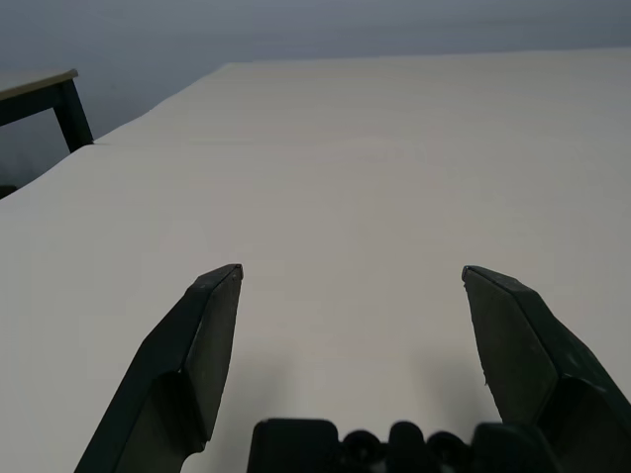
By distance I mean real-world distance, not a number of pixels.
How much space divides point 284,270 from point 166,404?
138mm

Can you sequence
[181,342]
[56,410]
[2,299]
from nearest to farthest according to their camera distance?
[181,342], [56,410], [2,299]

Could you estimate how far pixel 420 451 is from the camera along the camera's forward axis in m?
0.06

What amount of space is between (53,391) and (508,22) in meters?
0.98

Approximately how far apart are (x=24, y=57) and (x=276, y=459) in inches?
62.79

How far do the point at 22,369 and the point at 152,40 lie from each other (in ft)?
3.88

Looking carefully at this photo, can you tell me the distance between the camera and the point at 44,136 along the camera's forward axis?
4.745 feet

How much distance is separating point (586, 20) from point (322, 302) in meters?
0.93

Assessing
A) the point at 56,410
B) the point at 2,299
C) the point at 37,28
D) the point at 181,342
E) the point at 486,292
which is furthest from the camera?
the point at 37,28

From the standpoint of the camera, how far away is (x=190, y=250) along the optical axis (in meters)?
0.23

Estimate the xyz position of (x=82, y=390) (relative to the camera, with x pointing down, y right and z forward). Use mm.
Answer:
(60, -91, 150)

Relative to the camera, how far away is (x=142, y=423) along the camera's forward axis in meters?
0.06

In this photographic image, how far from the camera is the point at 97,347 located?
16.9 centimetres

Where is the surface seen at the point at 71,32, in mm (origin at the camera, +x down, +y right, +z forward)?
(-607, -722, 1153)

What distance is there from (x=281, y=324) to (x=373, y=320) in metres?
0.04

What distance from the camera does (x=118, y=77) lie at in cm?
120.1

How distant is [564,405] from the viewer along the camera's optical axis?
0.07 meters

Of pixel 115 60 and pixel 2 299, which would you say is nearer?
pixel 2 299

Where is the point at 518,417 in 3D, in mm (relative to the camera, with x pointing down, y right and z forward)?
(40, 45, 85)

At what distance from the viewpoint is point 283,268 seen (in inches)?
8.29

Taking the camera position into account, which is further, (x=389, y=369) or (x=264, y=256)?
(x=264, y=256)

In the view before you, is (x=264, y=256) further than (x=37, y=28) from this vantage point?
No

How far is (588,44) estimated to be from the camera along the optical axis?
0.80m
